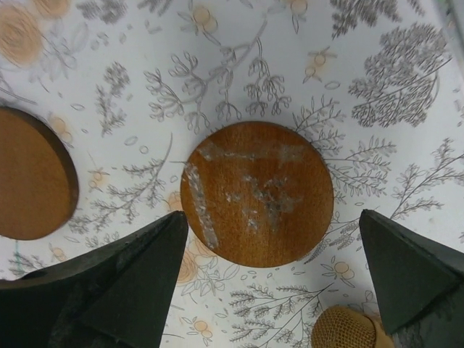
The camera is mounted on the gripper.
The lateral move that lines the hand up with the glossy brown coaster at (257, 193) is 0.011 metres left.
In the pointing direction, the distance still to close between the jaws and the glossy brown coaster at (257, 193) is 0.049 metres.
